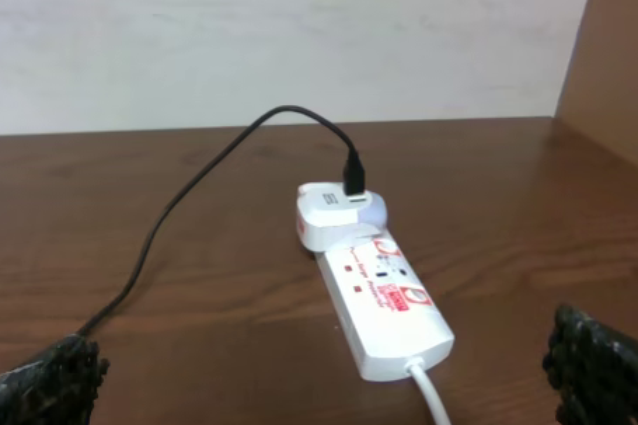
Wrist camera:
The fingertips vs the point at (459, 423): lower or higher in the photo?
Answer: Higher
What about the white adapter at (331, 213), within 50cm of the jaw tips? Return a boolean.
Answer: True
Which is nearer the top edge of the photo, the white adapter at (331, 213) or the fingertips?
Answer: The white adapter at (331, 213)
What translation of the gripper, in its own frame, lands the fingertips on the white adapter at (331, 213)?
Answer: 1.8cm to the right, 8.2cm down and 23.5cm forward
